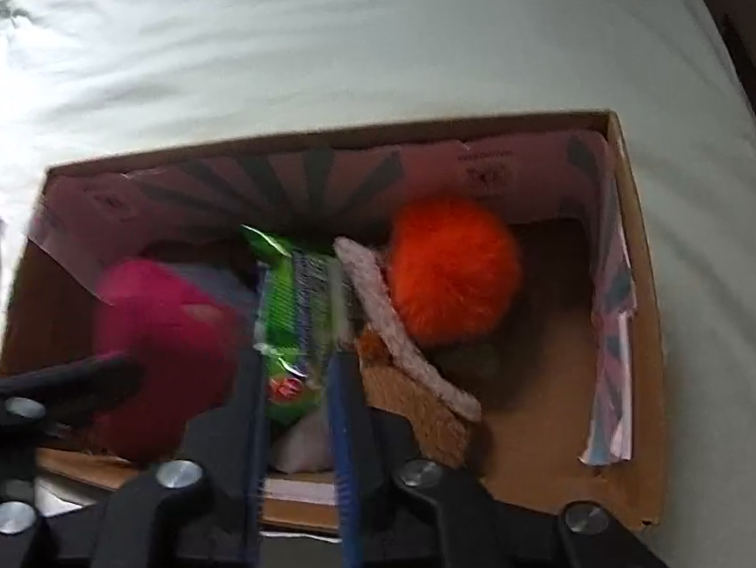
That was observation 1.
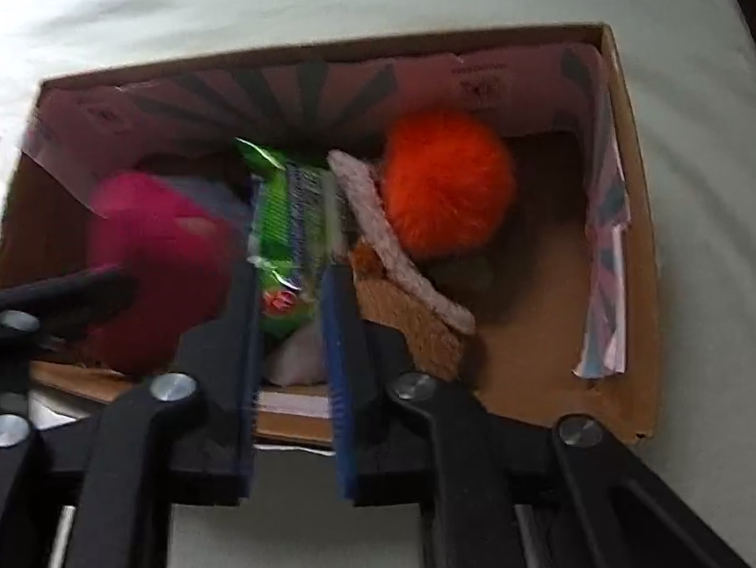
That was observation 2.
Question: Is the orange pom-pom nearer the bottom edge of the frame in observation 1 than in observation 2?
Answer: yes

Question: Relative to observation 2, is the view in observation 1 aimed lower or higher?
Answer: higher

